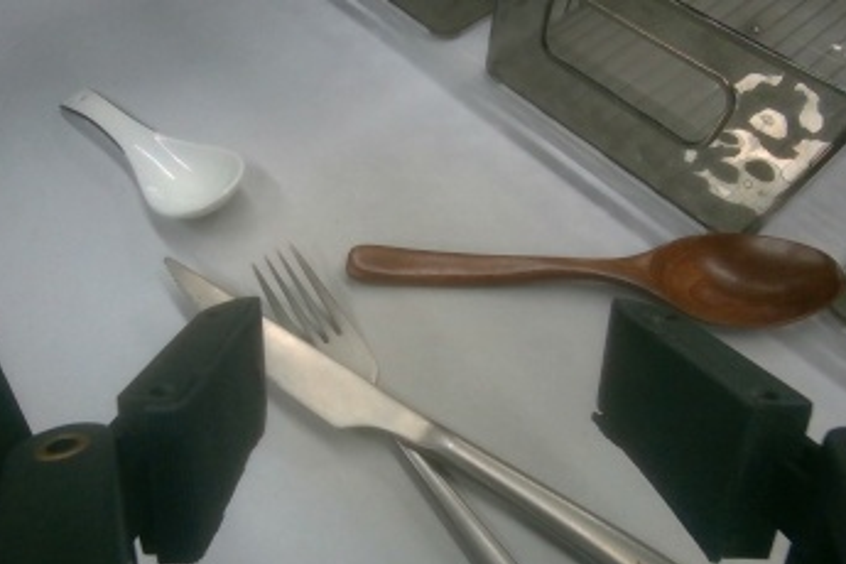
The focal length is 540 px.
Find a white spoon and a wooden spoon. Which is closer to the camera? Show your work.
White spoon: at (187, 172), depth ≈ 24.1 cm
Wooden spoon: at (746, 280), depth ≈ 19.4 cm
Compare the depths: 19.4 < 24.1
Answer: wooden spoon
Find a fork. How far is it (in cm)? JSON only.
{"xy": [310, 315], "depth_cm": 21.4}
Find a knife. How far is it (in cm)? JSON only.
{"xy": [351, 403], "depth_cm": 18.5}
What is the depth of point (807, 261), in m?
0.19
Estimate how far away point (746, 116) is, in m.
0.18
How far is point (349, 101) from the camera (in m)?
0.27
